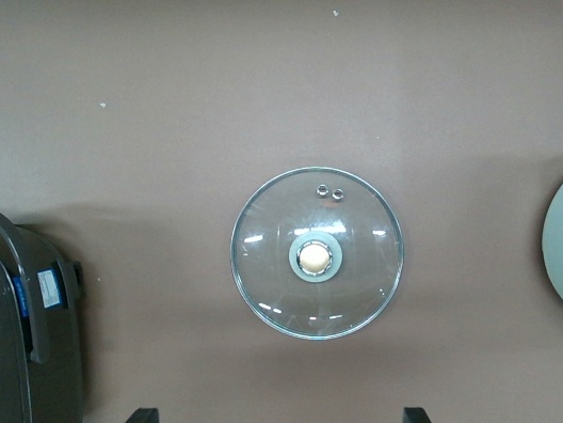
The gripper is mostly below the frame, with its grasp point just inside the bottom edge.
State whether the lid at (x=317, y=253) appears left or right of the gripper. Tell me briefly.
Right, I think.

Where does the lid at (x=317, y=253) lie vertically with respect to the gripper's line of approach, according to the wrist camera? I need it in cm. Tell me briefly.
4.0 cm up relative to the gripper axis.

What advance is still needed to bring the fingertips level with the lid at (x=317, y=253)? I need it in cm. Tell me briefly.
35.8 cm more.

